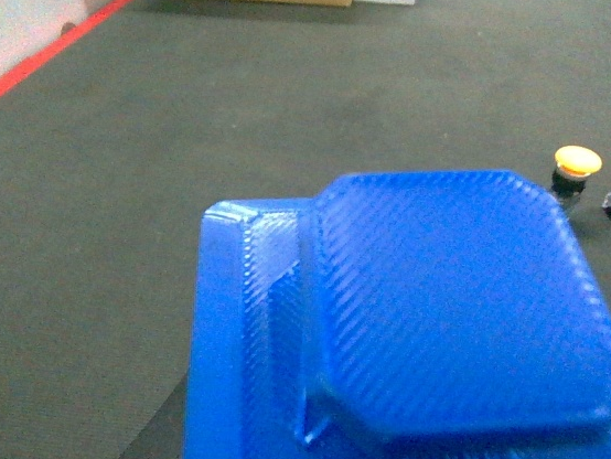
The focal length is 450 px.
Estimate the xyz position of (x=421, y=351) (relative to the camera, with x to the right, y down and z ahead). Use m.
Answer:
(0.015, 0.016, 0.059)

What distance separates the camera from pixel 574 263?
68mm

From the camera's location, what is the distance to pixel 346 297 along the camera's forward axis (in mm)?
64

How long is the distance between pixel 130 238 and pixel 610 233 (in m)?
0.49

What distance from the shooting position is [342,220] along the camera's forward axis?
7.3cm

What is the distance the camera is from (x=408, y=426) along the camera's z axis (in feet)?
0.17

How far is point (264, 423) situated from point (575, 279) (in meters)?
0.05

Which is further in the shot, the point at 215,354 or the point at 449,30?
the point at 449,30

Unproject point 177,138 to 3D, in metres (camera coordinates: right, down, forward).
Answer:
(-0.169, -0.120, 0.592)

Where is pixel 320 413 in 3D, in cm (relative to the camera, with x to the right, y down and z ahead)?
(0.2, 2.5, 6.0)

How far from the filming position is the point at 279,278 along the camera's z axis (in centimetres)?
8.3

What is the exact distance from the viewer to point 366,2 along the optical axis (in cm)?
104.5

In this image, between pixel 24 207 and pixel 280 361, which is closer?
pixel 280 361

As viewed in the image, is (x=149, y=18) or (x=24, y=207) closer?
(x=24, y=207)

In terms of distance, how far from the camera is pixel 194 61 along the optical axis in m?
0.79

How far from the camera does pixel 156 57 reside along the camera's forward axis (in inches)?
31.29

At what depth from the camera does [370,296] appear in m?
0.07

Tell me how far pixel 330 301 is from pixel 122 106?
0.68 meters

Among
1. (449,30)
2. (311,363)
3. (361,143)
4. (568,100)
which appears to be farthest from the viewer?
(449,30)

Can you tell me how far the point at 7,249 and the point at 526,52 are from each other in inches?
35.05

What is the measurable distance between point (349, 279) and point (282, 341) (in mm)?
17

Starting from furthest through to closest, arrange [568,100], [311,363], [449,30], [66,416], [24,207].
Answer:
1. [449,30]
2. [568,100]
3. [24,207]
4. [66,416]
5. [311,363]

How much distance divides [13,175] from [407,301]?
0.59m
